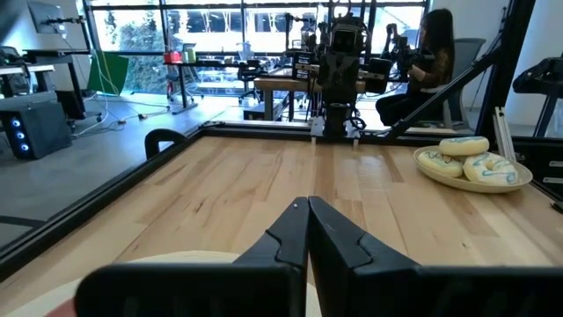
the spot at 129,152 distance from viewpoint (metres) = 3.41
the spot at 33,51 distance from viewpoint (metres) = 3.69
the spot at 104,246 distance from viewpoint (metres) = 0.36
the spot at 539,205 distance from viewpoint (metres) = 0.46
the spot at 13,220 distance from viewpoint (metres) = 2.08
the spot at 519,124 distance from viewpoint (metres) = 3.46
